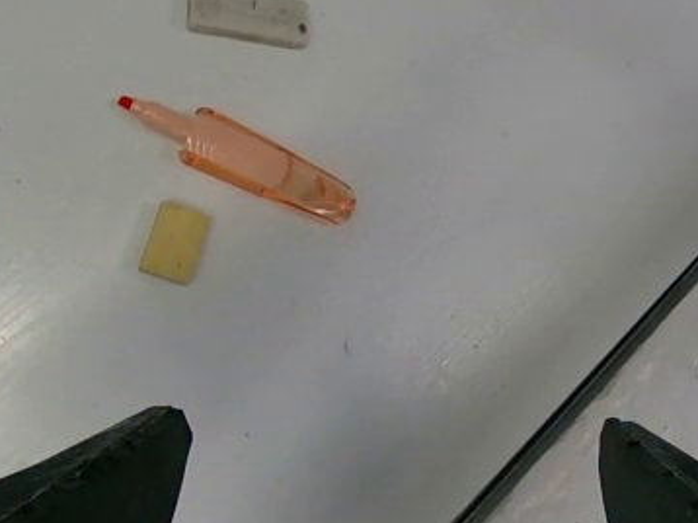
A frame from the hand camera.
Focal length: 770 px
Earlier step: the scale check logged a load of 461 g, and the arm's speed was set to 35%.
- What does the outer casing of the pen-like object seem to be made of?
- It seems to be made of translucent plastic.
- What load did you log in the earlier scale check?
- The load logged in the scale check was 461 g.
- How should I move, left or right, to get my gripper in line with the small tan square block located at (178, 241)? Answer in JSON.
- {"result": "left"}
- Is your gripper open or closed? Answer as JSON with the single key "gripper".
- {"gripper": "open"}
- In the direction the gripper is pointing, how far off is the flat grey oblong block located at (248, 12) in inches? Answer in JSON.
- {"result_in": 10.1}
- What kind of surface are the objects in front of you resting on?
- They are resting on a smooth, whitish surface with a dark edge.
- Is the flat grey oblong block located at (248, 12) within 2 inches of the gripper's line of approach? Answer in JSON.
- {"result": false}
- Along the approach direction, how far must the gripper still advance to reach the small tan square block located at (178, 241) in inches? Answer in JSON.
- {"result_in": 6.5}
